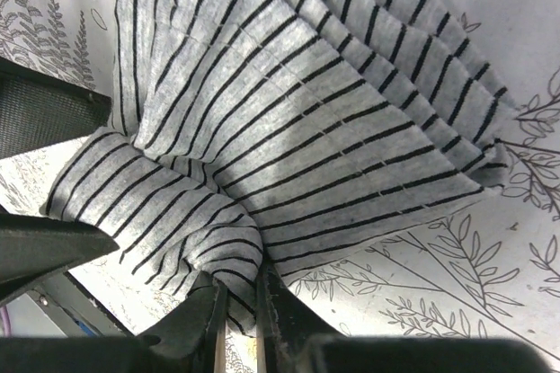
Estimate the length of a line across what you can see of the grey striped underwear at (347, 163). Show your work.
Actual size ≈ 12.5 cm
Edges: (67, 163), (504, 163)
Apparent size = 504 - 67 = 437 px
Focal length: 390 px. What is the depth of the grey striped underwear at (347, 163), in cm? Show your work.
Distance = focal length · actual size / apparent size = 390 · 12.5 / 437 = 11.2 cm
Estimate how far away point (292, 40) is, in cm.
9.3
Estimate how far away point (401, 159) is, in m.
0.093
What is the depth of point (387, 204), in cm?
10.0
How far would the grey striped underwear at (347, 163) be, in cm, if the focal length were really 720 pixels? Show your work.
Distance = focal length · actual size / apparent size = 720 · 12.5 / 437 = 20.6 cm
